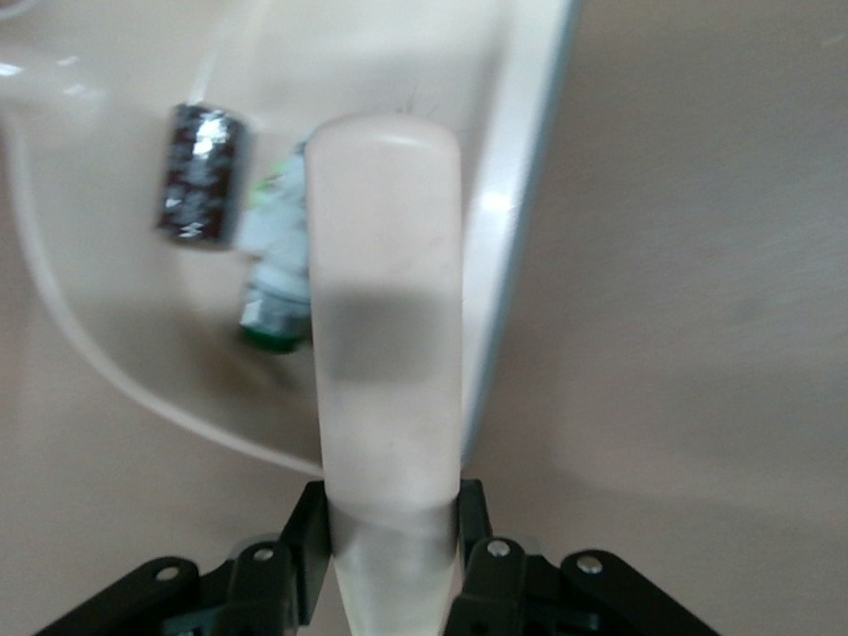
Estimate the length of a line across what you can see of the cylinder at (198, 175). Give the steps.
Actual size ≈ 3.3 cm
Edge pixels: (166, 171), (243, 182)
Apparent size = √((243 − 166)² + (182 − 171)²) = 78 px
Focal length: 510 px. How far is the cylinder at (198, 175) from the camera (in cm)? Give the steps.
Distance from the camera = focal length × actual size ÷ apparent size = 510 × 3.3 ÷ 78 = 21.6 cm
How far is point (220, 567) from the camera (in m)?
0.12
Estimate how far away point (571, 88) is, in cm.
19.1
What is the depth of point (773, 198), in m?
0.17
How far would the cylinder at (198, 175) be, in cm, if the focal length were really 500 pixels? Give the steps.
Distance from the camera = focal length × actual size ÷ apparent size = 500 × 3.3 ÷ 78 = 21.2 cm
